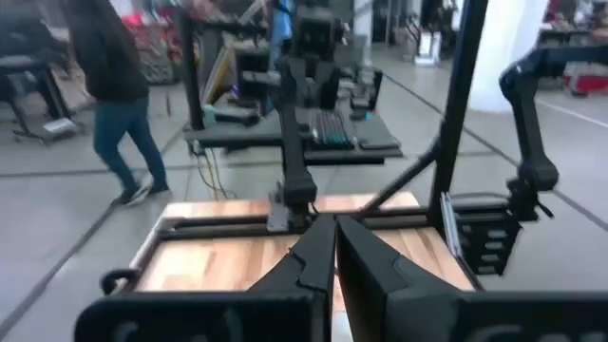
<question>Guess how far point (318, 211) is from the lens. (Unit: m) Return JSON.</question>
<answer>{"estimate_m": 1.039}</answer>
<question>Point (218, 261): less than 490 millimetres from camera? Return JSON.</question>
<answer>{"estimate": false}</answer>
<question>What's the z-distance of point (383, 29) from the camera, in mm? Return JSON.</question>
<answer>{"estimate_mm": 5112}</answer>
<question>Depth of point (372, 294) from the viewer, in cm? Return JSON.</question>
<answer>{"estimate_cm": 6.4}</answer>
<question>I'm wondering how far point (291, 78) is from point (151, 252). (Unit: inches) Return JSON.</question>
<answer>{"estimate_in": 29.2}</answer>
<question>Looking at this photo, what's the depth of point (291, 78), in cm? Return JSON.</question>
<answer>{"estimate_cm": 36.0}</answer>
